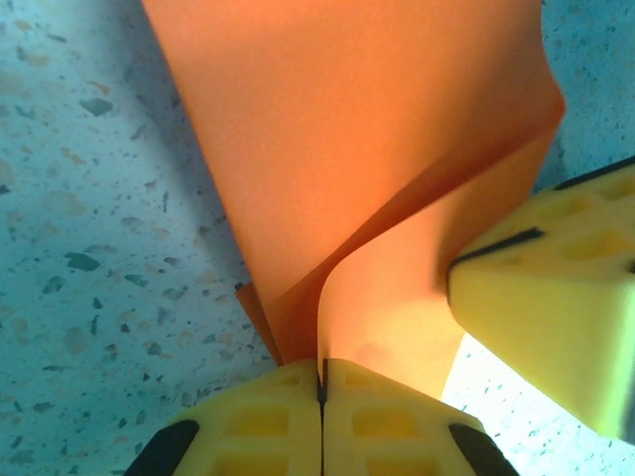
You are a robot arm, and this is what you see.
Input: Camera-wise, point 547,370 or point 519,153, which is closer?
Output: point 547,370
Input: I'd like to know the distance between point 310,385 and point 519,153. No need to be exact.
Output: roughly 8 centimeters
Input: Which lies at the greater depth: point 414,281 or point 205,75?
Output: point 414,281
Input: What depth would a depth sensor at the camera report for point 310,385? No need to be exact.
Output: roughly 7 centimeters
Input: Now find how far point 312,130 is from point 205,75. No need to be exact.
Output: roughly 2 centimeters
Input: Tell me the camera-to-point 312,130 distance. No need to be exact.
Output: roughly 8 centimeters
